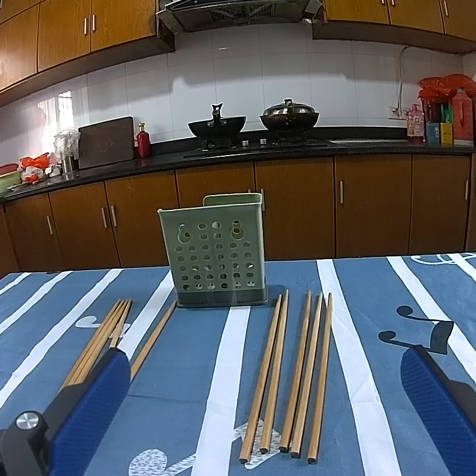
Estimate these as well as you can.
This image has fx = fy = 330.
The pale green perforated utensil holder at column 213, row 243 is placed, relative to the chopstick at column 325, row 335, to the left in this shot.
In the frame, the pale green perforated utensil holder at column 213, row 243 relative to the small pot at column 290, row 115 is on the left.
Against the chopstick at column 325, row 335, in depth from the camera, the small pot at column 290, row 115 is farther.
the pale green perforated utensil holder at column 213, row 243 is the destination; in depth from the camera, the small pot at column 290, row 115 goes closer
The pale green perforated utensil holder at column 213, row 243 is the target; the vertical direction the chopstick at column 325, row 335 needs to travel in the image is up.
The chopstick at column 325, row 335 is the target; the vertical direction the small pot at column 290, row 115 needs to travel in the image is down.
